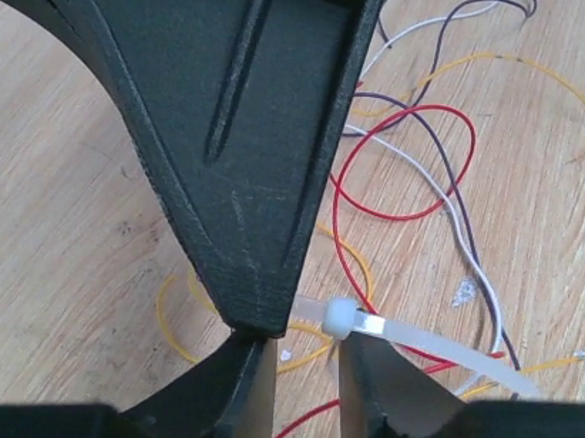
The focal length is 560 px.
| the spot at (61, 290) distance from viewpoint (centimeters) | 29.1 |
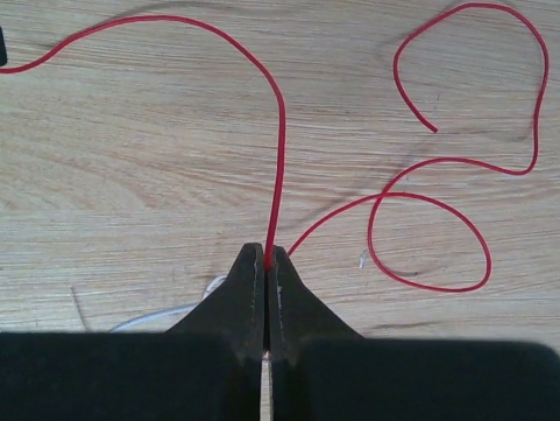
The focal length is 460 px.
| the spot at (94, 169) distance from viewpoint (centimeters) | 19.6 |
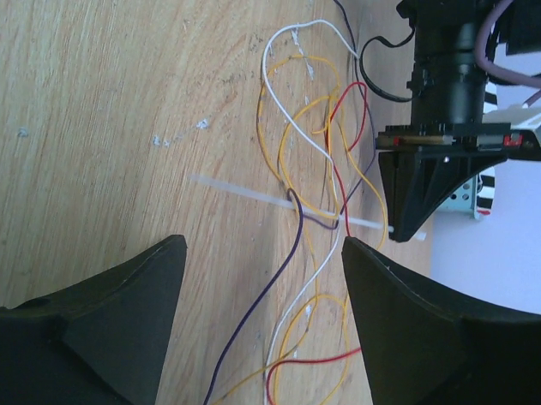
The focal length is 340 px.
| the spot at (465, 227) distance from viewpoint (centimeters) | 64.0 |
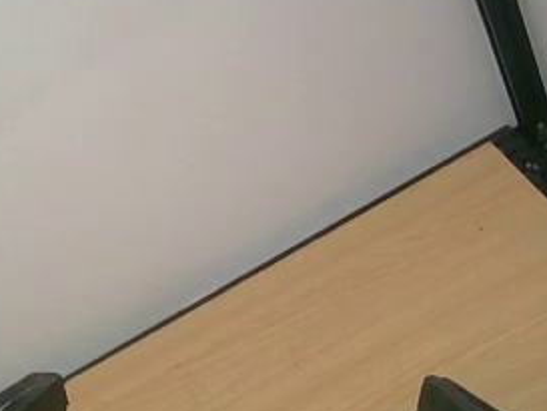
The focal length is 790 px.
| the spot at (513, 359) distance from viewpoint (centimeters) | 59.0 |
